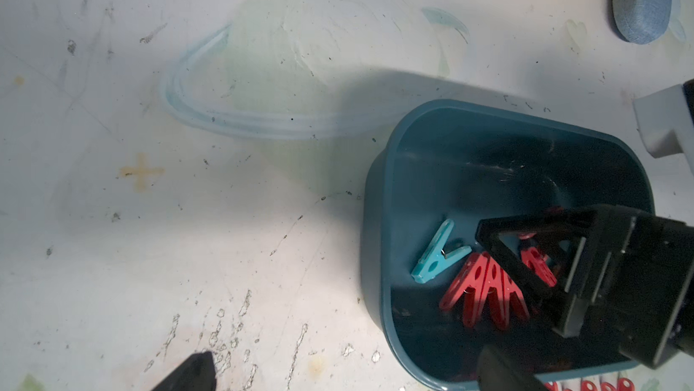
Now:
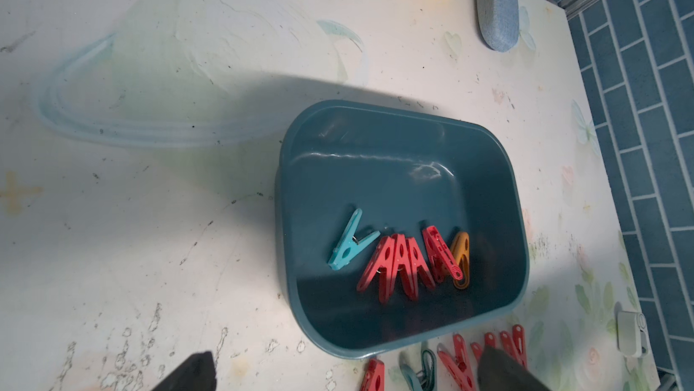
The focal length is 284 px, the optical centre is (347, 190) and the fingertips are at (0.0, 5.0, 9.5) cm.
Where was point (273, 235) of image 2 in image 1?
[358, 237]
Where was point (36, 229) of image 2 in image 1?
[156, 206]
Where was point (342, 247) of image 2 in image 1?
[429, 259]
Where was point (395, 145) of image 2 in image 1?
[498, 152]
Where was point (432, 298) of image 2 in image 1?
[524, 331]
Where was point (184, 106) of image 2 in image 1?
[286, 97]
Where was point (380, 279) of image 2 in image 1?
[466, 300]
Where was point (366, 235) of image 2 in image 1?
[455, 249]
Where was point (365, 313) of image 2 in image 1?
[446, 334]
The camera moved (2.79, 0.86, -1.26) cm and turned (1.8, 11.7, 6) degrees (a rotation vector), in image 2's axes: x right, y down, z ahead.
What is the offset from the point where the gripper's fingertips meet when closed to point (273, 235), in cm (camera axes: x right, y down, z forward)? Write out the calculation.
Match in image 1: (358, 237)
Lens distortion: small
Corrected for the turn = (358, 237) rotated by (-1.8, -11.7, -6) degrees = (305, 248)
Shift in x = 305 - 273 = 32 px
Pixels from centre = 305 - 347 = -42 px
Depth = (focal length * move right - pixels from centre * move ahead) / shift = (284 * 2.79 - (-42) * (-1.26)) / 32 = (792.36 - 52.92) / 32 = 739.44 / 32 = 23.1 cm
Right of the camera: about -6.0 cm
Down from the camera: about 3.4 cm
Offset = (right, down, depth) - fingertips = (-6.0, 3.4, 23.1) - (0.0, 5.0, 9.5) = (-6.0, -1.6, 13.6) cm
Would closing now pinch that exact spot? no
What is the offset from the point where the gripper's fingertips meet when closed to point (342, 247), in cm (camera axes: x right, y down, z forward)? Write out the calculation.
Match in image 1: (429, 259)
Lens distortion: small
Corrected for the turn = (429, 259) rotated by (-1.8, -11.7, -6) degrees = (376, 260)
Shift in x = 376 - 342 = 34 px
Pixels from centre = 376 - 347 = 29 px
Depth = (focal length * move right - pixels from centre * move ahead) / shift = (284 * 2.79 - 29 * (-1.26)) / 34 = (792.36 - (-36.54)) / 34 = 828.9 / 34 = 24.4 cm
Right of the camera: about -0.4 cm
Down from the camera: about 4.6 cm
Offset = (right, down, depth) - fingertips = (-0.4, 4.6, 24.4) - (0.0, 5.0, 9.5) = (-0.4, -0.4, 14.9) cm
Would closing now pinch that exact spot? no
